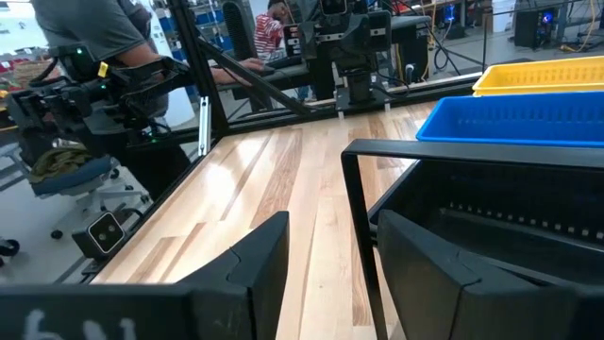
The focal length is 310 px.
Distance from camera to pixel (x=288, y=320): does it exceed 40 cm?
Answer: no
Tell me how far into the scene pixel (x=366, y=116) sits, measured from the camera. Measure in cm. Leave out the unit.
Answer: 68.1
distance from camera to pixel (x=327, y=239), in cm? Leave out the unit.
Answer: 34.3
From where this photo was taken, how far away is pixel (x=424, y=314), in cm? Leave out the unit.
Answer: 7.5
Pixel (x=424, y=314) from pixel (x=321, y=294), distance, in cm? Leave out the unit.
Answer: 21.8
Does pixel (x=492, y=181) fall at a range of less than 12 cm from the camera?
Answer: no
